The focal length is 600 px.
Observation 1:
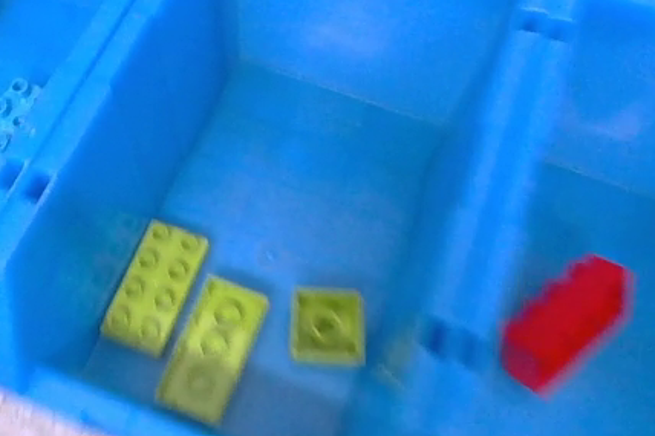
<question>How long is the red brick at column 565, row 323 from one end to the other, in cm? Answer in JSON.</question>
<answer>{"answer_cm": 7.1}</answer>
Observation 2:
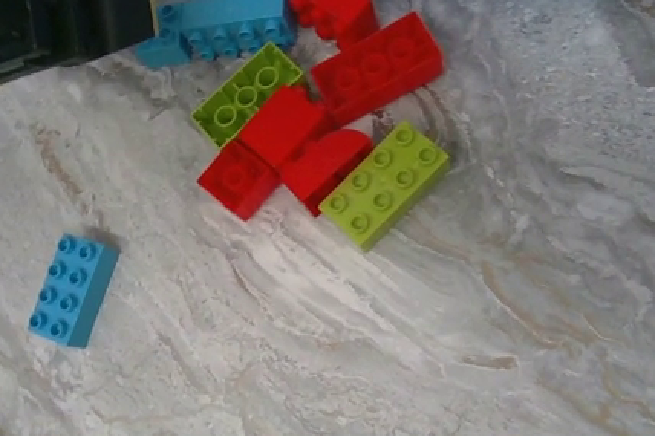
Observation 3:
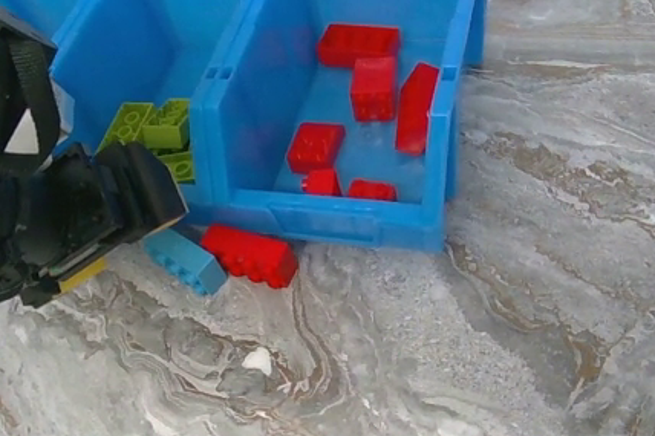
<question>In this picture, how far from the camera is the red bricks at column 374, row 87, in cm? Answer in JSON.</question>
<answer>{"answer_cm": 45.6}</answer>
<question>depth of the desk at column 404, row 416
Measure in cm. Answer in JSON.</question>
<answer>{"answer_cm": 35.7}</answer>
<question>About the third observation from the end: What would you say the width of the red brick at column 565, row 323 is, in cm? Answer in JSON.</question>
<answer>{"answer_cm": 3.5}</answer>
